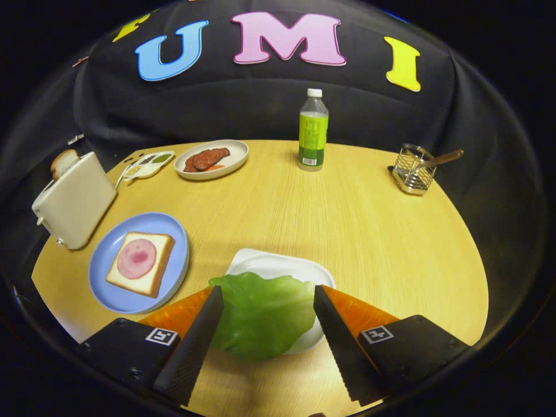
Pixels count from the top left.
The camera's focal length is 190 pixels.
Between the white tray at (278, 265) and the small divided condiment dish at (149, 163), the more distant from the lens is the small divided condiment dish.
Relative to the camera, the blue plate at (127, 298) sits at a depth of 17.5 cm.
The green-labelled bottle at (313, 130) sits 36.0 cm from the camera.
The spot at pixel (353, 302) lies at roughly 10.8 cm from the camera.
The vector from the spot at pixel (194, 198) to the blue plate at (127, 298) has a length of 26.1 cm.
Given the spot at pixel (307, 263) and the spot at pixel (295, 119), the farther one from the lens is the spot at pixel (295, 119).
